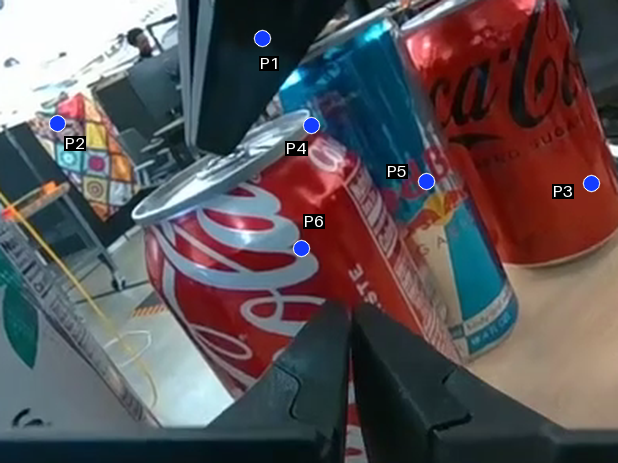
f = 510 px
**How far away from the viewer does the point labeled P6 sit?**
4.6 inches.

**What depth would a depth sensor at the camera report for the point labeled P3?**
8.4 inches.

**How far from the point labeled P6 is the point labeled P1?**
2.2 inches.

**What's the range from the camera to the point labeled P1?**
5.2 inches.

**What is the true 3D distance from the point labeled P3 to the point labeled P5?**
3.3 inches.

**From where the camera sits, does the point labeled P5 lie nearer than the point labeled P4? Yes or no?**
No.

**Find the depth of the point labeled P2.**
193.0 inches.

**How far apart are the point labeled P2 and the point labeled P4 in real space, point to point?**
214.8 inches.

